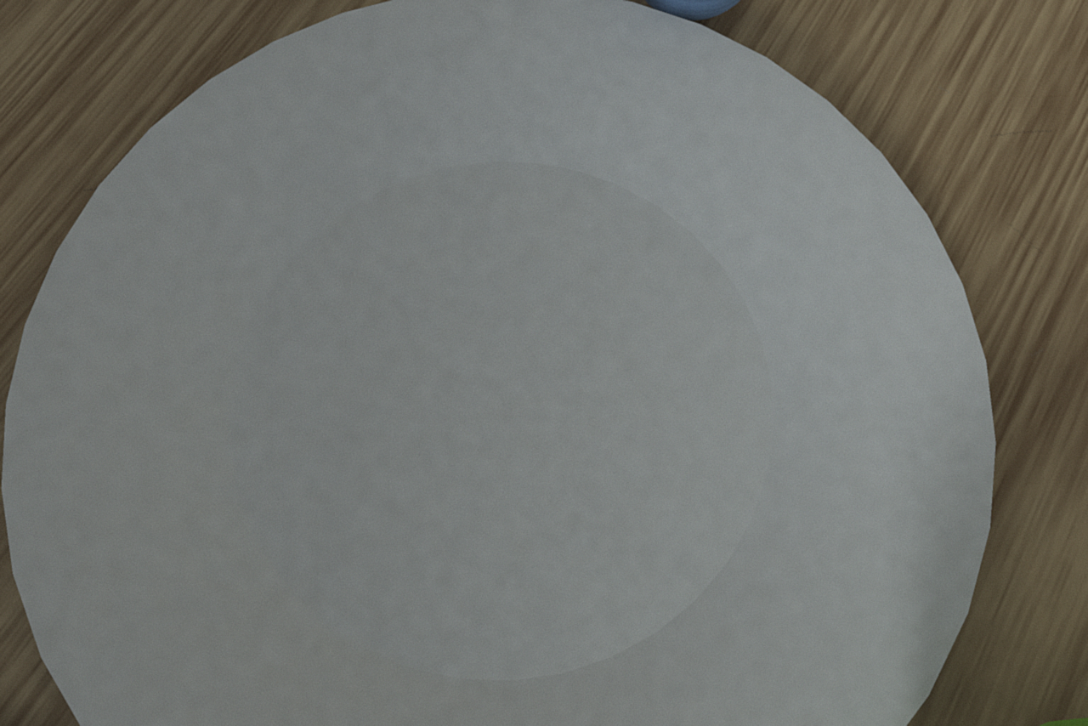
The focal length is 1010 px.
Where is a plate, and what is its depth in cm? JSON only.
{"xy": [499, 394], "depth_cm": 27.8}
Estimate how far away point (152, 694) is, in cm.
24.2
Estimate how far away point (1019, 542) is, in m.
0.268
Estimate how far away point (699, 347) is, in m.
0.283
